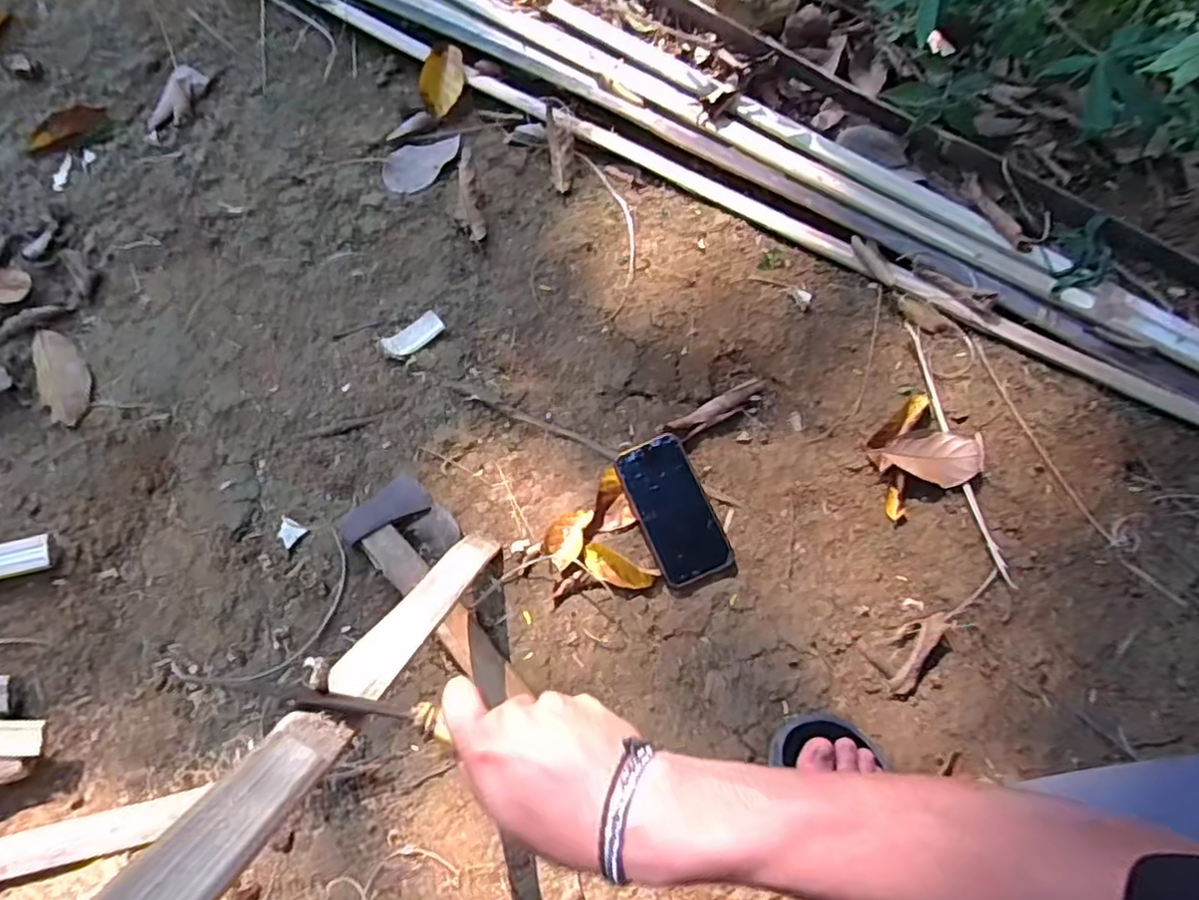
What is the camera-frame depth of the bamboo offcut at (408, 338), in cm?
75.6
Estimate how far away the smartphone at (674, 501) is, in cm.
67.2
